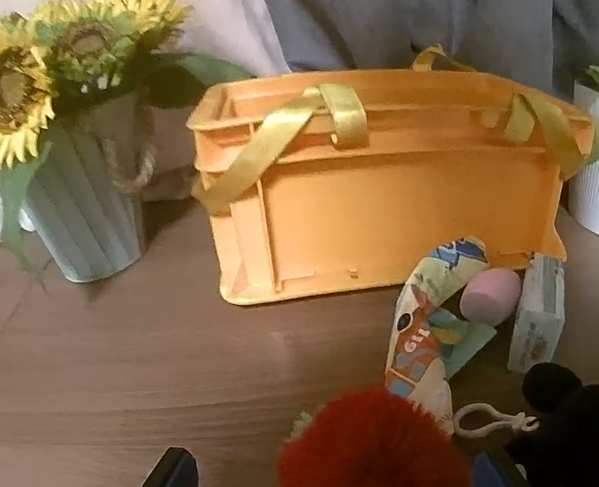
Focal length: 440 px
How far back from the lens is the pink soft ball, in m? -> 0.266 meters
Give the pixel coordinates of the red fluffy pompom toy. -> (371, 483)
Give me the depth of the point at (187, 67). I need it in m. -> 0.393 meters
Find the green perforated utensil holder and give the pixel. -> not visible
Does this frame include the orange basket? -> yes
